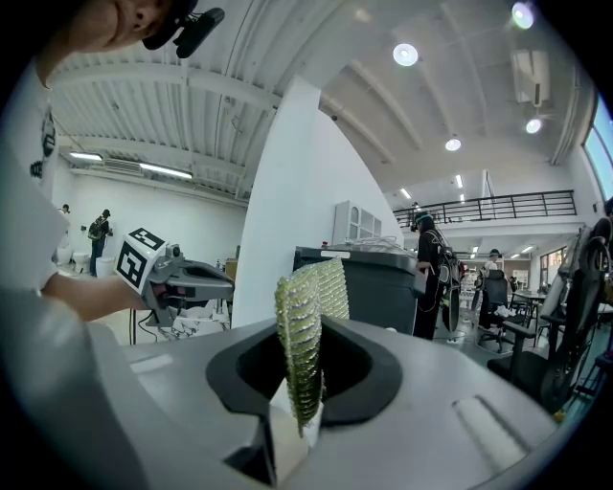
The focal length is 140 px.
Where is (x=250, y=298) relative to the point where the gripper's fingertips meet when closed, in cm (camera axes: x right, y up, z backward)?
(-23.7, -18.9, -48.0)

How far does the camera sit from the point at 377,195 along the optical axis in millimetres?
2953

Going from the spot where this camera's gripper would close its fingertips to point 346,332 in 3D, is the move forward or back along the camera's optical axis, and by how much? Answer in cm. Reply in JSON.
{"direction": "back", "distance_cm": 3.1}

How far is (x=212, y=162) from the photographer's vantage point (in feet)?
7.17

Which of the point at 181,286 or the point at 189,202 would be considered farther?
the point at 189,202

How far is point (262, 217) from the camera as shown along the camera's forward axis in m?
0.63

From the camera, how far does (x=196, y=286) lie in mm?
188

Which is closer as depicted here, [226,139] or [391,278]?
[391,278]

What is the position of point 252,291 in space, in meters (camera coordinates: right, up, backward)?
(-0.236, -0.213, -0.593)

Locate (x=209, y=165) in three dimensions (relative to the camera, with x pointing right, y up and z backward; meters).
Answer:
(-1.775, 1.427, -2.166)

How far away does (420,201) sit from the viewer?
15.720 ft

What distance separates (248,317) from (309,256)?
38.5 centimetres

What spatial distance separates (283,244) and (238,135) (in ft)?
6.73

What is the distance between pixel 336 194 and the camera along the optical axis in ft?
7.08

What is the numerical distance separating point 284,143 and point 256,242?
55.9 centimetres

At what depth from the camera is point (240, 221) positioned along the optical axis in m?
3.73

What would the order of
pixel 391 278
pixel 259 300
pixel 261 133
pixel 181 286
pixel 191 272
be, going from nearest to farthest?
1. pixel 181 286
2. pixel 191 272
3. pixel 391 278
4. pixel 259 300
5. pixel 261 133

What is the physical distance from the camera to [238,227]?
145.24 inches

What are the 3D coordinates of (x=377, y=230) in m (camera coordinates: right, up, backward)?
(1.287, 0.228, -2.436)

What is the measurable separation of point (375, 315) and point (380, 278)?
132 millimetres

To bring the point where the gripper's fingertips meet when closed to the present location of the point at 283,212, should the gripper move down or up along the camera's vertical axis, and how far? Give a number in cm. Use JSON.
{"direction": "up", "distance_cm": 19.9}

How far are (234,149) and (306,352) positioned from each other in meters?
2.79

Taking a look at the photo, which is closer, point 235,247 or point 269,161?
point 269,161

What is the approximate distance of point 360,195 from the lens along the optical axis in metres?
2.53

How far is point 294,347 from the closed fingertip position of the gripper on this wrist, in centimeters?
3.3

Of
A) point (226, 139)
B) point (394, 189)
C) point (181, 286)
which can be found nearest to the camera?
point (181, 286)
